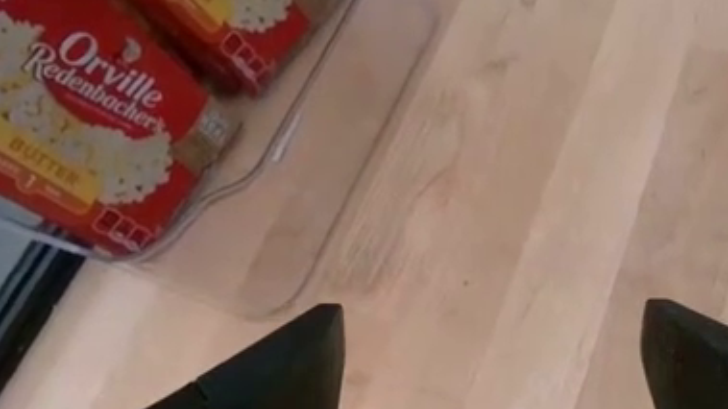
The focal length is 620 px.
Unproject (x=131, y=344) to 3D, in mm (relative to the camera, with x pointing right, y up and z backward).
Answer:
(-125, -77, -355)

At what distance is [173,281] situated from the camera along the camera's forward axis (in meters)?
0.36

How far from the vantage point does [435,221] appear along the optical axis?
1.056 ft

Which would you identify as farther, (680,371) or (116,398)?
(116,398)

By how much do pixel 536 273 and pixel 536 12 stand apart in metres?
0.17

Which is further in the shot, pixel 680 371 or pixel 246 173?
pixel 246 173

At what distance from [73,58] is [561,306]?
0.844ft

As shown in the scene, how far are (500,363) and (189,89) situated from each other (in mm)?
224

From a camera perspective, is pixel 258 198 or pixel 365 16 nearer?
pixel 258 198

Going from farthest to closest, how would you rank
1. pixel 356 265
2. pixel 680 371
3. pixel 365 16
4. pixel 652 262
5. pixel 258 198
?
pixel 365 16
pixel 258 198
pixel 356 265
pixel 652 262
pixel 680 371

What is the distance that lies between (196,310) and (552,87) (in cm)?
22.9

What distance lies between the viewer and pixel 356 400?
292mm

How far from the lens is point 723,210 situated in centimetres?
26.9

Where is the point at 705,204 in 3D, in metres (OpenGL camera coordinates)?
(0.160, 0.000, -0.273)

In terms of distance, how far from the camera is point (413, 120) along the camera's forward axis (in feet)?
1.18

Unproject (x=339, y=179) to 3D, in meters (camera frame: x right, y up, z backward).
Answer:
(-0.013, 0.014, -0.357)

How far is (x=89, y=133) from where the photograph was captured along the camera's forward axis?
32.8 cm

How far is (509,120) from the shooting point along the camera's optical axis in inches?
13.20

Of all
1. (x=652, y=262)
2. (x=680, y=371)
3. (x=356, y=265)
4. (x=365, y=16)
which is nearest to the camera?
(x=680, y=371)

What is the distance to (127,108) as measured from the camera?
1.113 feet

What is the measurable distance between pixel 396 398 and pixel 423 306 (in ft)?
0.15

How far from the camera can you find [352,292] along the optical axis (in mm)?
320

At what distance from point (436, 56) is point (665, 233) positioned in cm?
17.2
